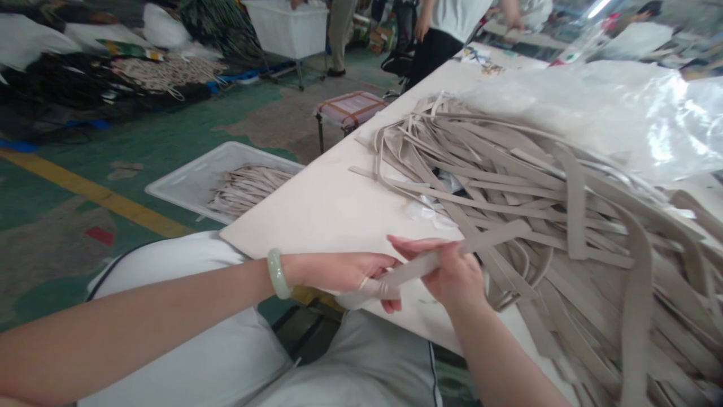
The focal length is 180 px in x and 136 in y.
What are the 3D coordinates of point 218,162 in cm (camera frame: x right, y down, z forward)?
(-77.0, -30.8, 94.7)

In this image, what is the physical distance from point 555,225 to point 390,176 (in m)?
0.34

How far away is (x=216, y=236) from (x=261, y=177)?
0.71 m

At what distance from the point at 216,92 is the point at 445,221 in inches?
105.83

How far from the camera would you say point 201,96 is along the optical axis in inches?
66.84

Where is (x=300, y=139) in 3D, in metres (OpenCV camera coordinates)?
(-0.555, -0.774, 1.562)

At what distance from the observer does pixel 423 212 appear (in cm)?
38.2

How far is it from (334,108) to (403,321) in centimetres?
241.2

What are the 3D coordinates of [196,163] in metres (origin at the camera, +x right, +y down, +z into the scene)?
(-0.818, -0.280, 0.873)

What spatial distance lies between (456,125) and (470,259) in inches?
16.88

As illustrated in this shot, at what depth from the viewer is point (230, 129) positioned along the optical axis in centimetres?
151.3

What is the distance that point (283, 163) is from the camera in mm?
1016

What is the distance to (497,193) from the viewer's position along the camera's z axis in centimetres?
38.2

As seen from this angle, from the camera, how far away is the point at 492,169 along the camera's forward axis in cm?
39.3

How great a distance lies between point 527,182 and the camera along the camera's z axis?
1.127 ft

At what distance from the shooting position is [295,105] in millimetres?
1963

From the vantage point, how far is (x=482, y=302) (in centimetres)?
20.3

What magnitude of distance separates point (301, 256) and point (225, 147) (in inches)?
42.38
